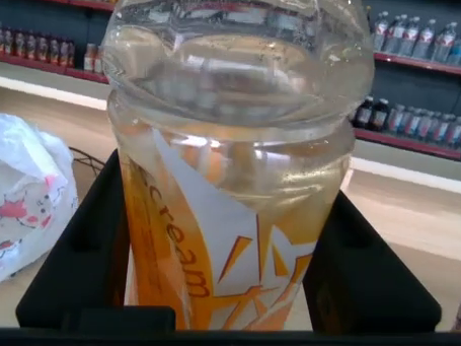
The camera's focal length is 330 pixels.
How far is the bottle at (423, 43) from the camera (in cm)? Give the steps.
Physical size ≈ 19.6 cm
Endpoints: (419, 58), (431, 19)
Apparent size = √((431 − 419)² + (58 − 19)²) = 41 px
Distance = focal length × physical size ÷ apparent size = 330 × 19.6 ÷ 41 = 157.8 cm
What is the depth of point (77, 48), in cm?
203.8
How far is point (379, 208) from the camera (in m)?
0.606
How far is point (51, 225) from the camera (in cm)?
43.0
